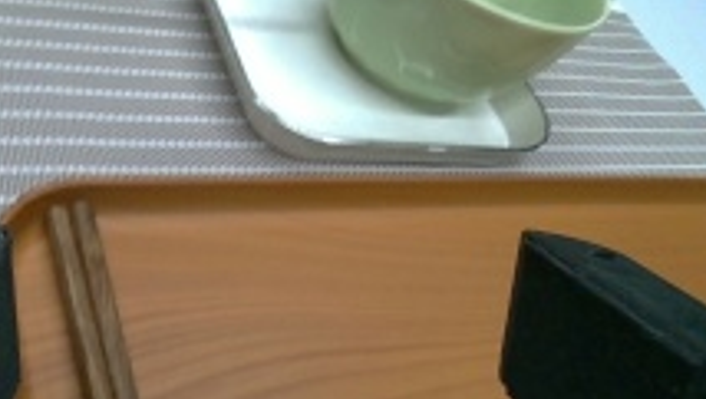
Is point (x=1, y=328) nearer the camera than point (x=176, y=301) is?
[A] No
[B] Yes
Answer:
[B]
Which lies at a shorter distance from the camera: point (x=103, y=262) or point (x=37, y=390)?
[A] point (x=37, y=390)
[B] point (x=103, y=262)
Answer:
[A]
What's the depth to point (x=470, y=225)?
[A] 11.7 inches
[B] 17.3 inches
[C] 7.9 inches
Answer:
[A]
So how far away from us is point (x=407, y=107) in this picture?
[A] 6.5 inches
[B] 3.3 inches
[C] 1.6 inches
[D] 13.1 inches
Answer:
[D]
